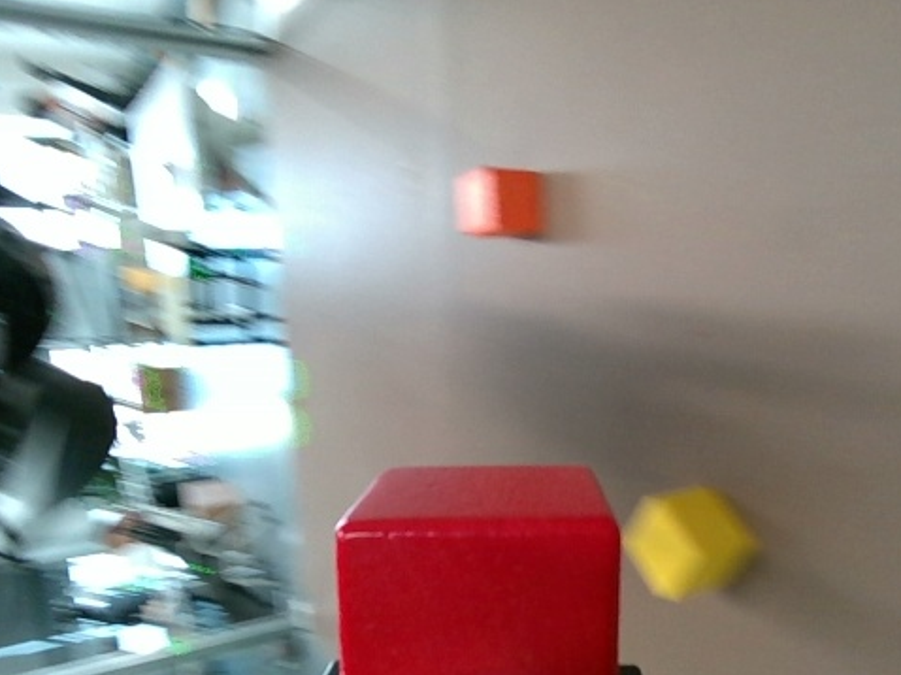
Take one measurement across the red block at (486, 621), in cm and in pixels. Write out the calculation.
Real span ≈ 4.9 cm
Edges: (339, 624), (616, 620)
Apparent span = √((616 − 339)² + (624 − 620)²) = 277 px
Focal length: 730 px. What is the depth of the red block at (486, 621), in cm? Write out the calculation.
Depth = focal length × real span ÷ apparent span = 730 × 4.9 ÷ 277 = 12.9 cm
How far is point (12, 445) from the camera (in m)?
0.363
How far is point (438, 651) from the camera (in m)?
0.128
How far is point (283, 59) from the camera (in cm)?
122.3
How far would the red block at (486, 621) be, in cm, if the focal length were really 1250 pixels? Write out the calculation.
Depth = focal length × real span ÷ apparent span = 1250 × 4.9 ÷ 277 = 22.1 cm
